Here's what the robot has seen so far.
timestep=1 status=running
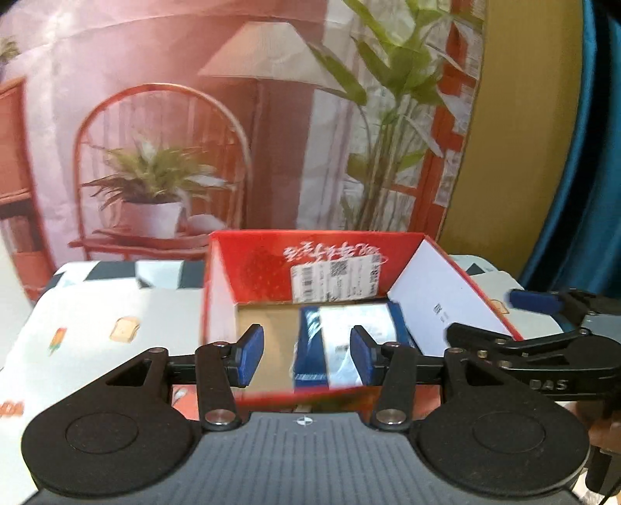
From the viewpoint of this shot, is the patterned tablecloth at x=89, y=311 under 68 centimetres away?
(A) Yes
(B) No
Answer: (A)
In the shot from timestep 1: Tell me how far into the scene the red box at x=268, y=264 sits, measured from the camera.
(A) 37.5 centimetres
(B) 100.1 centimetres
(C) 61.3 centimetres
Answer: (A)
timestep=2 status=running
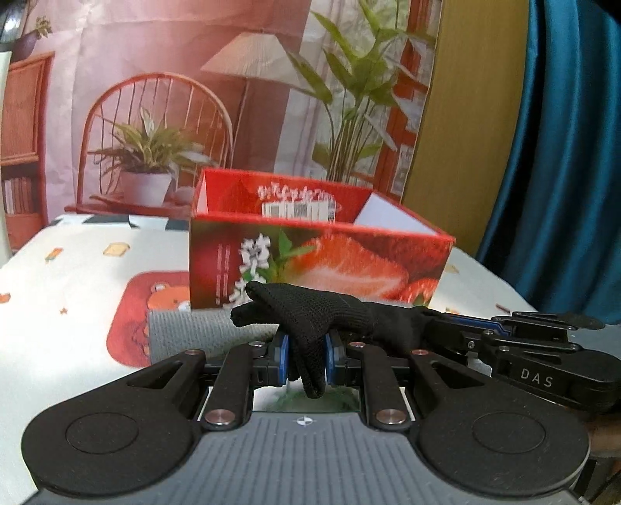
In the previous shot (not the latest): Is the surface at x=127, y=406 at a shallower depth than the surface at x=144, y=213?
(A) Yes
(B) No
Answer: (A)
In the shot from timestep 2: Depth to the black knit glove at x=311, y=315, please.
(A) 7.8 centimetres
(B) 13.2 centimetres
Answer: (B)
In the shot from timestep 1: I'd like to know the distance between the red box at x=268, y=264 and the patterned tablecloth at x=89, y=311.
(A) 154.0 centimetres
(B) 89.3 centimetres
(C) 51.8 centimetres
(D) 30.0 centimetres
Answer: (D)
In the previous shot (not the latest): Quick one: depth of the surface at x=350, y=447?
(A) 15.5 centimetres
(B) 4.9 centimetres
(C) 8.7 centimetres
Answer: (B)
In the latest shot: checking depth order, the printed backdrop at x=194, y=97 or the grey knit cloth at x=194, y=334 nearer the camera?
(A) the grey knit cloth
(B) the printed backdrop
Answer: (A)
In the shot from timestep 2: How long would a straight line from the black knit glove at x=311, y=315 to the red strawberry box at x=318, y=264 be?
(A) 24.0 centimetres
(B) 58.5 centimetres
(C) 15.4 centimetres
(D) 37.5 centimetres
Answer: (C)
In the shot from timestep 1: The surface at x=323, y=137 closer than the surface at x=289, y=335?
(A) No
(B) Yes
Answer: (A)
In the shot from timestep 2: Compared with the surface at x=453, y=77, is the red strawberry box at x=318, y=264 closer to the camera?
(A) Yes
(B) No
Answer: (A)
